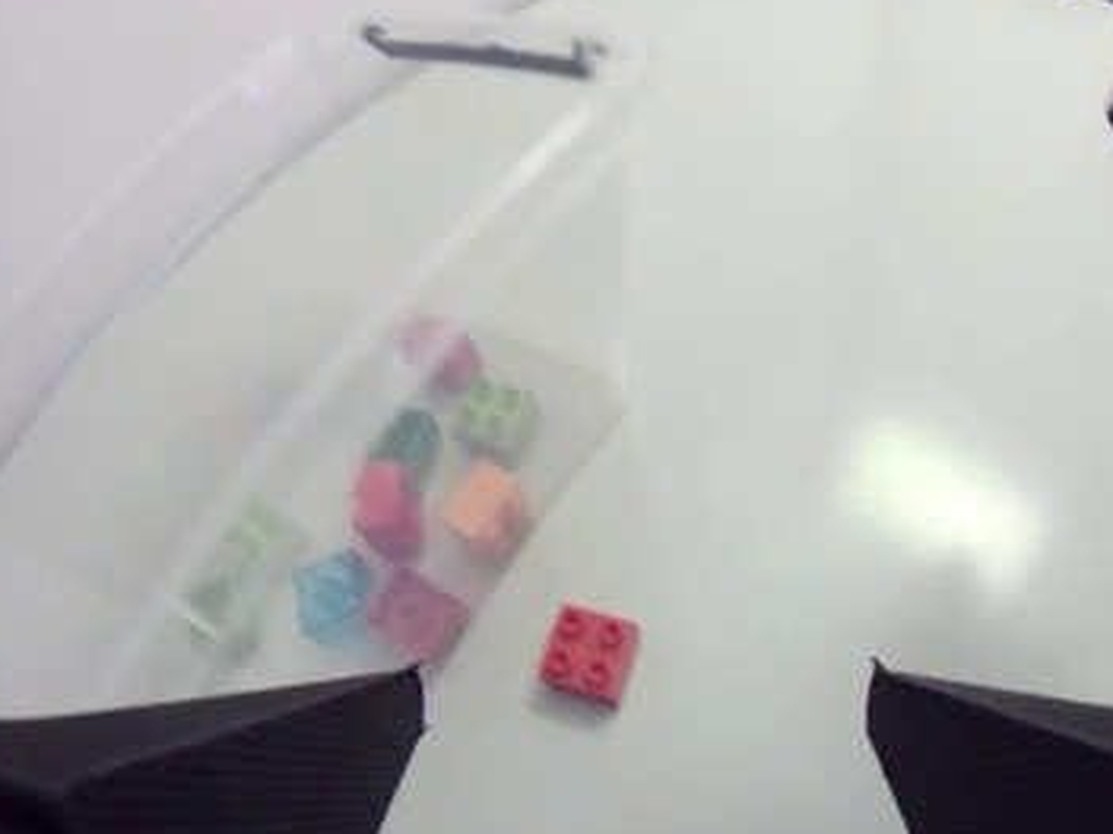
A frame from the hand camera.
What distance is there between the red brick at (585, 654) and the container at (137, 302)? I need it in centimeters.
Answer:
23.0 cm.
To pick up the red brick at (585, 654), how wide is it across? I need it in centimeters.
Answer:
3.4 cm.
